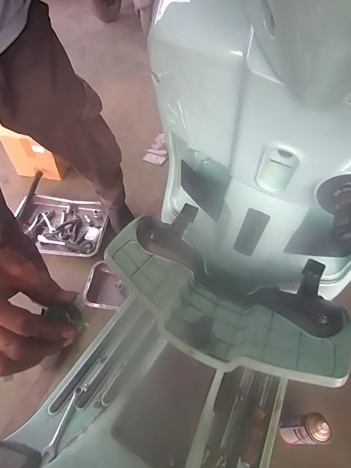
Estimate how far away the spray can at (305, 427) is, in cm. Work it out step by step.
Edge pixels: (279, 432), (330, 428)
True size ≈ 13.5 cm
Size in the image = sqrt((330 - 279)^2 + (432 - 428)^2) = 51 px
Focal length ≈ 290 px
Depth = focal length * true size / size in the image = 290 * 13.5 / 51 = 76.8 cm
